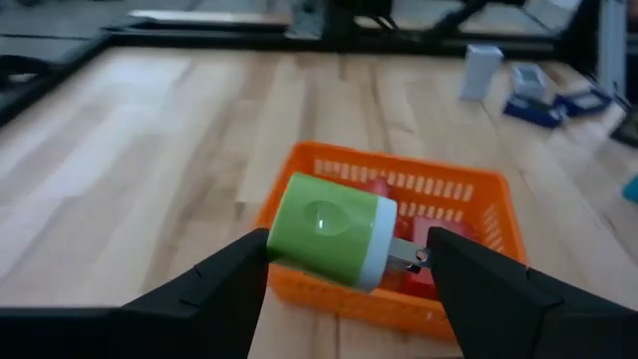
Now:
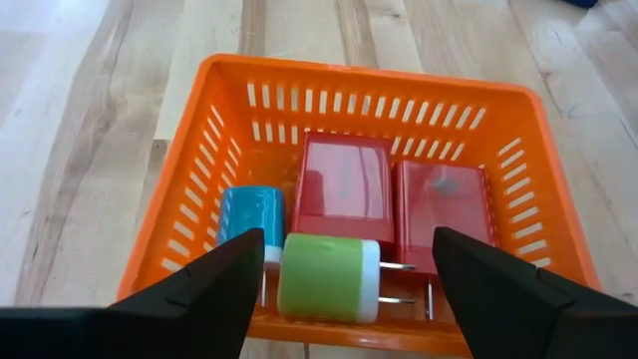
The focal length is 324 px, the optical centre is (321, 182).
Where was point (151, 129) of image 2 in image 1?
[234, 195]
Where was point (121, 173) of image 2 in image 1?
[214, 221]
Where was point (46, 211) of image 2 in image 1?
[164, 241]
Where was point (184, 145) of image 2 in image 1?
[272, 193]
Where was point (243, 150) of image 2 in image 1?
hidden
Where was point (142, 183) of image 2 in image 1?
[227, 228]
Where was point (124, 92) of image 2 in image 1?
[219, 171]
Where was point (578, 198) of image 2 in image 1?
[550, 259]
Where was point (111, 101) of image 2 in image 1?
[210, 176]
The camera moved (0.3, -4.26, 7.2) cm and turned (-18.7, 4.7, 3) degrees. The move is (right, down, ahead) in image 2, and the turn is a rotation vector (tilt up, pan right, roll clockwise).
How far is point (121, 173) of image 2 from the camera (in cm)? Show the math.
In image 1: (214, 221)
Lens distortion: small
Without the rotation = (214, 221) rotated by (18.7, -4.7, -3) degrees = (181, 120)
Parallax in x = 181 - 121 = 60 px
Pixels from centre = 181 - 321 = -140 px
Depth = (focal length × move right - pixels from centre × move ahead) / parallax = (324 × 0.3 - (-140) × 7.2) / 60 = (97.2 - (-1008)) / 60 = 1105.2 / 60 = 18.4 cm
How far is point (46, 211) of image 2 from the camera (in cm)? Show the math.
In image 1: (164, 241)
Lens distortion: small
Without the rotation = (164, 241) rotated by (18.7, -4.7, -3) degrees = (132, 144)
Parallax in x = 132 - 46 = 86 px
Pixels from centre = 132 - 321 = -189 px
Depth = (focal length × move right - pixels from centre × move ahead) / parallax = (324 × 0.3 - (-189) × 7.2) / 86 = (97.2 - (-1360.8)) / 86 = 1458 / 86 = 17.0 cm
